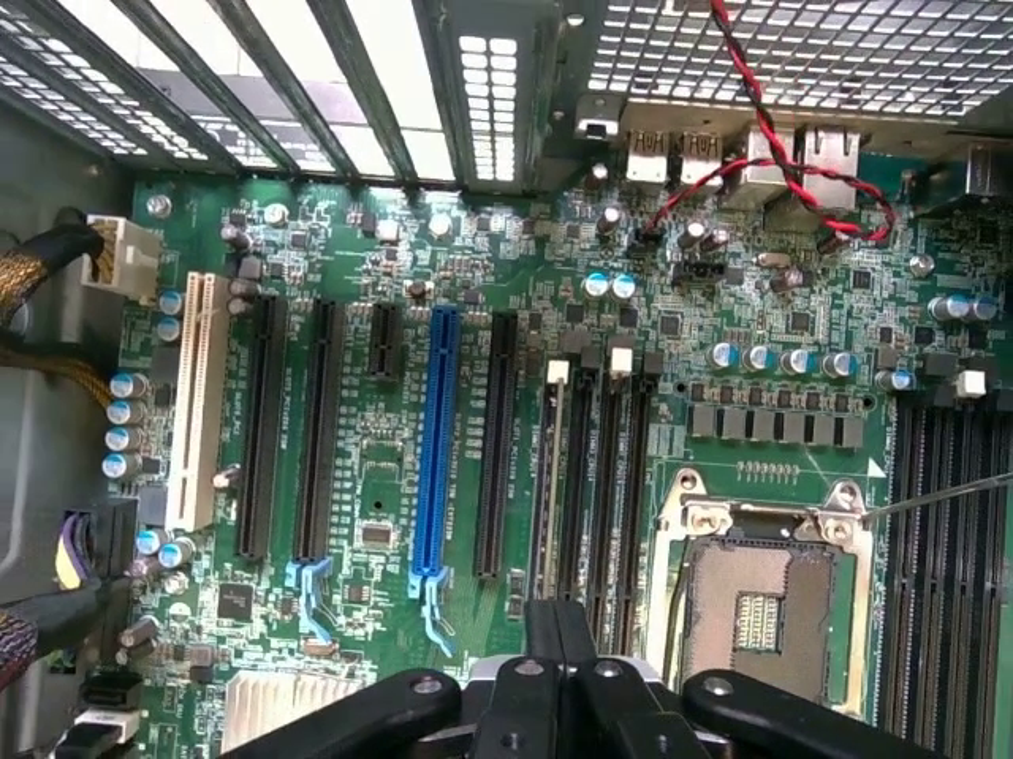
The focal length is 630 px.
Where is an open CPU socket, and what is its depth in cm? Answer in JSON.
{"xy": [760, 593], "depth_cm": 21.5}
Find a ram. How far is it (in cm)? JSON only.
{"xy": [553, 457], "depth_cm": 21.6}
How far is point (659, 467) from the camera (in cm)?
21.8
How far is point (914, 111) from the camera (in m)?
0.18
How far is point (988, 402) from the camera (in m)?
0.20
